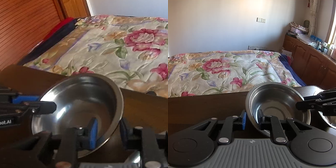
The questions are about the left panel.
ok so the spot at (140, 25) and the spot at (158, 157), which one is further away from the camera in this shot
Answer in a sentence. The spot at (140, 25), it's more distant.
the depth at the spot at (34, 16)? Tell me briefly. Somewhere near 103.9 centimetres.
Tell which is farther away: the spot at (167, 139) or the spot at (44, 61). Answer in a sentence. I'd go with the spot at (44, 61).
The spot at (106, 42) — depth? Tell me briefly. 92.7 centimetres or so.
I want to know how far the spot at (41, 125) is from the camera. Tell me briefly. Looks like 18.9 centimetres.
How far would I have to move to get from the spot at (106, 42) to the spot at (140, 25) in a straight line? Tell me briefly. Best guess: 29.6 centimetres.
